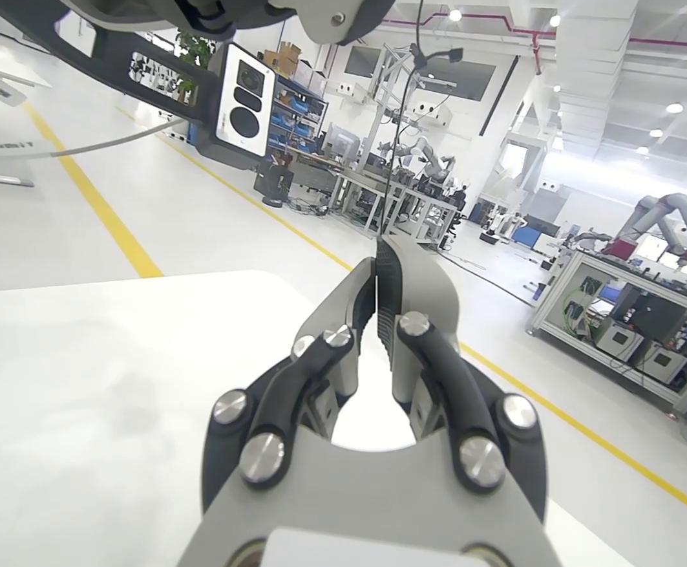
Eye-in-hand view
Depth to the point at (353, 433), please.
~35 cm
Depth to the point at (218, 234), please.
~237 cm
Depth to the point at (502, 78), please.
~545 cm
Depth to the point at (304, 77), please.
~489 cm
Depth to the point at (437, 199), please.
~398 cm
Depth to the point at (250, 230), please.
~270 cm
